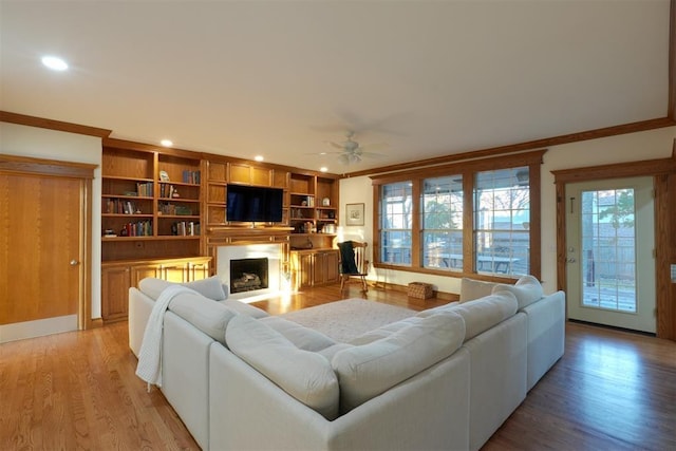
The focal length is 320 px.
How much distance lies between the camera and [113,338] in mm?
3809

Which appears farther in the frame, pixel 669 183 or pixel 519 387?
pixel 669 183

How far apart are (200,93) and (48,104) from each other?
1.72 meters

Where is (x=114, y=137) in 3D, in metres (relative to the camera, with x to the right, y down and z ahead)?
(-3.22, -1.26, 4.62)

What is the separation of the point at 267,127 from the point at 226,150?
1586mm

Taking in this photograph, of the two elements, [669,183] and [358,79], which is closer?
[358,79]

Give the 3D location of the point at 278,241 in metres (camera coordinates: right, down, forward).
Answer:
(-1.19, 0.32, 6.38)

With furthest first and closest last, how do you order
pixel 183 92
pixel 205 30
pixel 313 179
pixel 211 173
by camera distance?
pixel 313 179, pixel 211 173, pixel 183 92, pixel 205 30

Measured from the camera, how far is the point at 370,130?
167 inches

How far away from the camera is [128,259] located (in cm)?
488

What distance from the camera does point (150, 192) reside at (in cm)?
504

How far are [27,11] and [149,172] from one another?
3.54 m

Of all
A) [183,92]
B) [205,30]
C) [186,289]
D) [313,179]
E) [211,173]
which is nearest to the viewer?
[205,30]

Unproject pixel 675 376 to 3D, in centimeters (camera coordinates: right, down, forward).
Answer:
(298, 133, 283)

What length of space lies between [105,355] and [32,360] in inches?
25.0

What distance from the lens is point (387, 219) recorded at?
7027mm

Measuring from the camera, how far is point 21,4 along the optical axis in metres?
1.88

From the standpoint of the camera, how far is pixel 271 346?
147 centimetres

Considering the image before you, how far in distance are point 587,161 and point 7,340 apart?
7597mm

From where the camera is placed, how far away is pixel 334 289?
6.62 m

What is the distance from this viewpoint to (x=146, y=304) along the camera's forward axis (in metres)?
2.89

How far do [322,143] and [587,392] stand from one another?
4135 millimetres

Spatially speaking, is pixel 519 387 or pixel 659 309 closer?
pixel 519 387
